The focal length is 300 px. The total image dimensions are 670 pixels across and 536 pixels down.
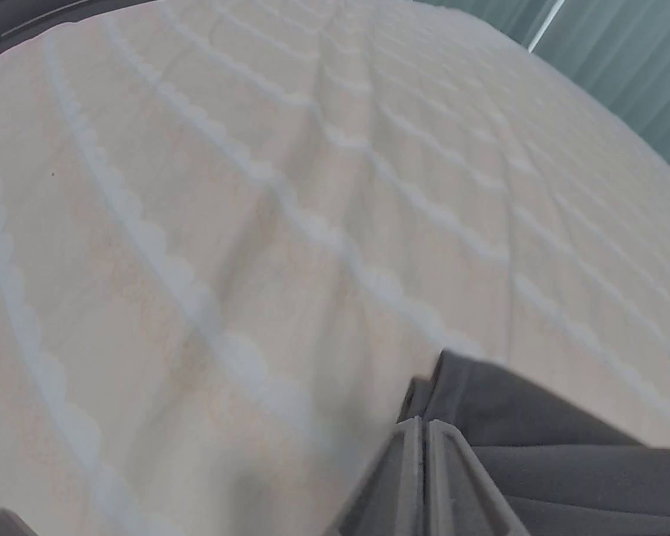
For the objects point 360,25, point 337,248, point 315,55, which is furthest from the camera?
point 360,25

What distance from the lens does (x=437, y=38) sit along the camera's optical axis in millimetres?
491

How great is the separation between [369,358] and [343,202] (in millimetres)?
97

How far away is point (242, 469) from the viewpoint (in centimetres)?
10.8

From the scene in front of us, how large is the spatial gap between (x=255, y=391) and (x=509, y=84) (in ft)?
1.970

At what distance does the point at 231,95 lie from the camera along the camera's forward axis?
0.240 m

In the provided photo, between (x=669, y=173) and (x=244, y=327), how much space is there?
114.4cm

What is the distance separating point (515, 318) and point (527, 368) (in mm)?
33

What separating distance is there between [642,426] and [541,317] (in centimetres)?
12.1

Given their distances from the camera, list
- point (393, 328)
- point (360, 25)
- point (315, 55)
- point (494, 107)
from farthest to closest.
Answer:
point (360, 25) → point (494, 107) → point (315, 55) → point (393, 328)

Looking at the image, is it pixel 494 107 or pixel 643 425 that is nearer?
pixel 643 425

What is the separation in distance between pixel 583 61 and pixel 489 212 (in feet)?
4.592

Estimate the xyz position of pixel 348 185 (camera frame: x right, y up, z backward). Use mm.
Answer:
(8, 53, -198)

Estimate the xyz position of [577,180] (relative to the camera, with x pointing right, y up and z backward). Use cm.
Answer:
(29.7, 11.5, -29.3)

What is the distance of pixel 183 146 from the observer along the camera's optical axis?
7.76 inches

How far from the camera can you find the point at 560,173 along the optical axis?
11.37 inches

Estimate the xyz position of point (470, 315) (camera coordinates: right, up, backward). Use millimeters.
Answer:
(76, -28, -161)

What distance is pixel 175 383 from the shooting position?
12.1 centimetres

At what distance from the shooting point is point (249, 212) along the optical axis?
0.175 m

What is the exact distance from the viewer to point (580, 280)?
0.637 feet

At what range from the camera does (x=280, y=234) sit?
0.561ft

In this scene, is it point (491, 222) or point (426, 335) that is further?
point (491, 222)

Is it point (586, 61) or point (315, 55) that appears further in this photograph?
point (586, 61)
